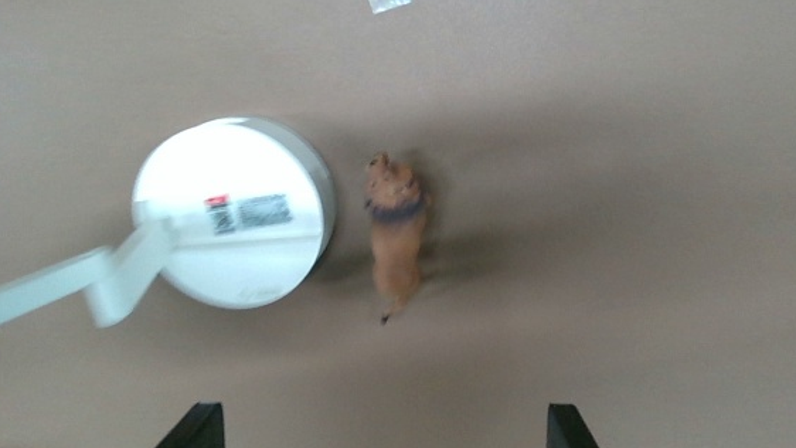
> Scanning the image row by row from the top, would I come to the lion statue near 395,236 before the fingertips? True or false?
True.
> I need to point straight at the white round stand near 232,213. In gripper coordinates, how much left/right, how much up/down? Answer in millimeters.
Left by 108mm, up by 44mm.
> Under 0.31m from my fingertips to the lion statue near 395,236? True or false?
True.
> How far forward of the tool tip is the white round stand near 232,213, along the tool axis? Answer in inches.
7.2in.
